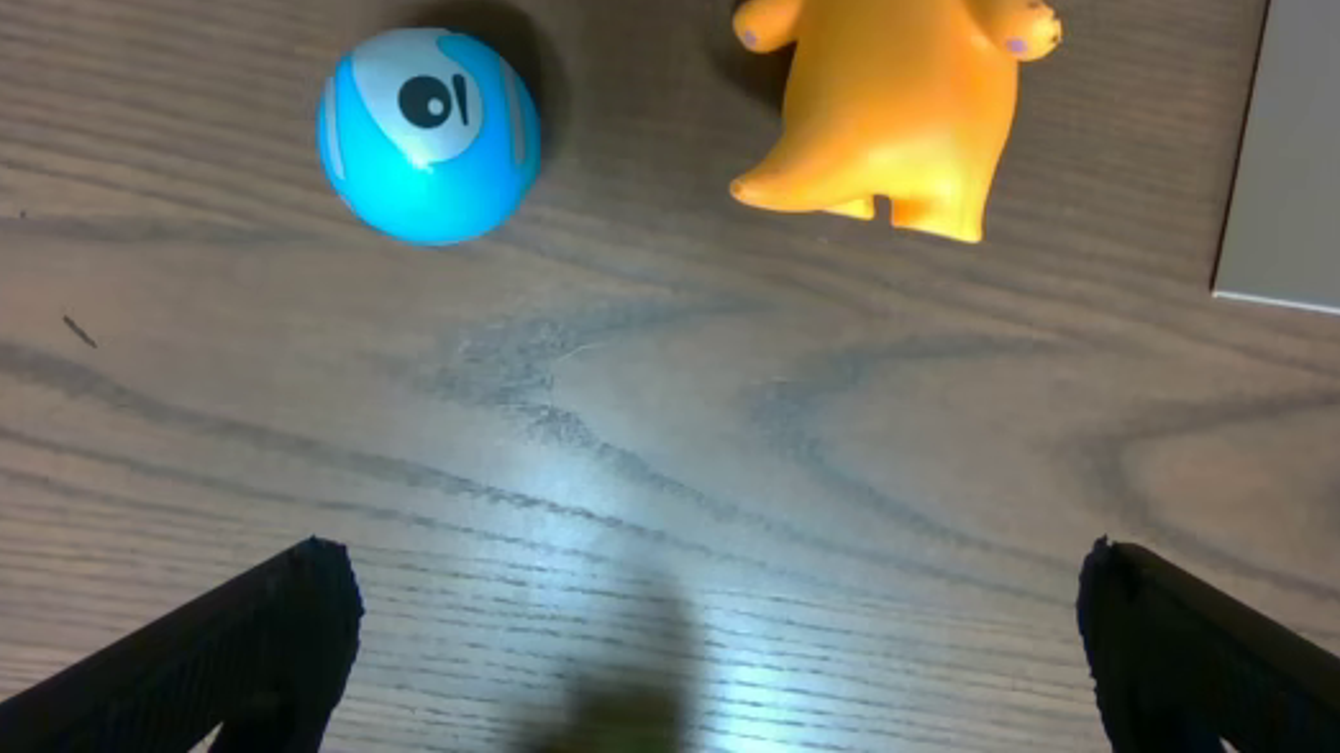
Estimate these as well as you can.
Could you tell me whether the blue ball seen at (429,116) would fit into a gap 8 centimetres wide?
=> yes
